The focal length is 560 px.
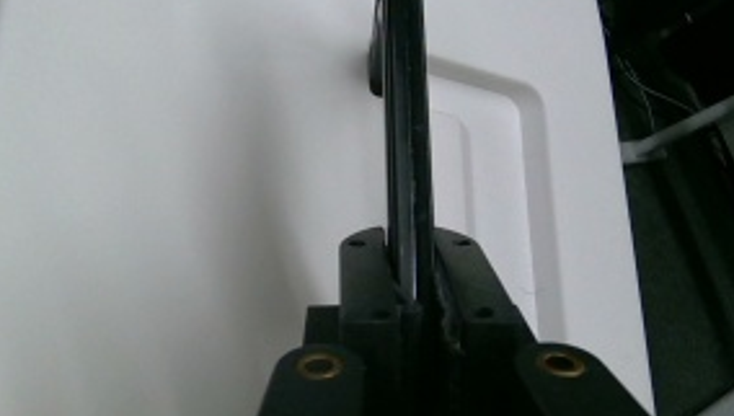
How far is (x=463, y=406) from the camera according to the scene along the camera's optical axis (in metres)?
0.078

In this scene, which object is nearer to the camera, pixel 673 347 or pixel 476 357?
pixel 476 357

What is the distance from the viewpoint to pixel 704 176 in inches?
71.59

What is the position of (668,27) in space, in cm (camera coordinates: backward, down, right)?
(-168.8, -52.9, 88.4)

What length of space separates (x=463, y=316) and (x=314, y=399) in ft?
0.081

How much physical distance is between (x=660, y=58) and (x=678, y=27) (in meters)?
0.129

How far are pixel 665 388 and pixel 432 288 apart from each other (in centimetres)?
159.2

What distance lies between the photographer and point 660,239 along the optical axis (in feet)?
5.259

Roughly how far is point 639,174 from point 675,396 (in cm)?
62.3

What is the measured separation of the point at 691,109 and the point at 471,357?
6.678 feet

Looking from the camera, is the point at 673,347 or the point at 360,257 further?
the point at 673,347

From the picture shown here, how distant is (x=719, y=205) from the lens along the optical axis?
1815 mm

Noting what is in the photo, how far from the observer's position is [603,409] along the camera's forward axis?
0.062 meters

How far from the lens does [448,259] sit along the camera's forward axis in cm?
9.6

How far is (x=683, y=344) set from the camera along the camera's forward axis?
4.966ft

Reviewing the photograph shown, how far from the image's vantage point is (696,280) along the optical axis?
1629mm

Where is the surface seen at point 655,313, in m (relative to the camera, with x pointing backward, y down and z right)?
(-1.494, 0.284, 0.768)

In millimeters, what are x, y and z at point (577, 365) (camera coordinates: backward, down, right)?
(-71, 20, 27)

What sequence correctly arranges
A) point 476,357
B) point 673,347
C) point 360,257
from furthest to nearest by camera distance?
point 673,347 > point 360,257 > point 476,357

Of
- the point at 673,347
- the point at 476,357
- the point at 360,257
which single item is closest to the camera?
the point at 476,357

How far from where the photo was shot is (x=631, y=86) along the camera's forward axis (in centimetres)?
173.9

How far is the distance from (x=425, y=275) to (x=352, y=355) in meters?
0.025
